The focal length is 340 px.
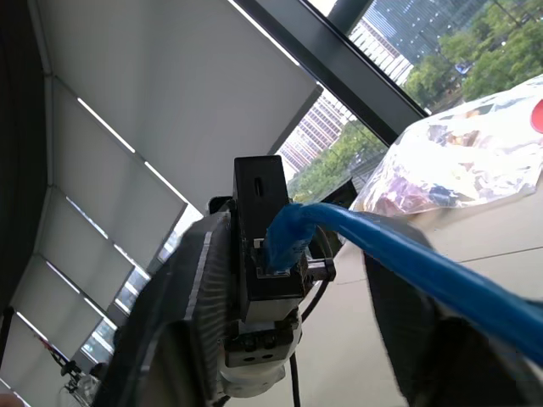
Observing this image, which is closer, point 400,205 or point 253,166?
point 253,166

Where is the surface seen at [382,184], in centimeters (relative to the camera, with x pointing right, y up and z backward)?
(20.1, 3.3, -58.1)

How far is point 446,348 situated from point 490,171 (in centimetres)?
43.9

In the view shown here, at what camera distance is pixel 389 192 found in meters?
0.55

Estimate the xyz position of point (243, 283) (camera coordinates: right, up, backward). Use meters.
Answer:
(-0.007, -0.025, -0.104)

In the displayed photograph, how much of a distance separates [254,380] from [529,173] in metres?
0.38

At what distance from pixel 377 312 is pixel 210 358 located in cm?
4.1

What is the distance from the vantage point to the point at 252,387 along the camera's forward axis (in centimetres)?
20.6

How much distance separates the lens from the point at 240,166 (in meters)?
0.12

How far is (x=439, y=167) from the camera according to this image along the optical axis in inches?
19.31

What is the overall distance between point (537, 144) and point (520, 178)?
46mm

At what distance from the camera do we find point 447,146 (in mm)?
498

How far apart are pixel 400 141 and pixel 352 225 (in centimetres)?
59.9

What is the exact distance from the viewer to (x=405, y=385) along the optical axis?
7.2cm

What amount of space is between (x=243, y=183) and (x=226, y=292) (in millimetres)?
51

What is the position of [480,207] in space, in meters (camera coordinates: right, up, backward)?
(0.261, -0.005, -0.404)

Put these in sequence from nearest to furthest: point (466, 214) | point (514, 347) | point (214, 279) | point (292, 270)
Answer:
point (514, 347), point (214, 279), point (292, 270), point (466, 214)

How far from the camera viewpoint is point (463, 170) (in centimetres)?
45.2

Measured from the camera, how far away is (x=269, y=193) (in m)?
0.12

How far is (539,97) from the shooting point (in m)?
0.42

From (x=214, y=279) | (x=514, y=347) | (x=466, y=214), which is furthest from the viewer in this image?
(x=466, y=214)

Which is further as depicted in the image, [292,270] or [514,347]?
[292,270]

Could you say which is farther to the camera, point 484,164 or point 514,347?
point 484,164
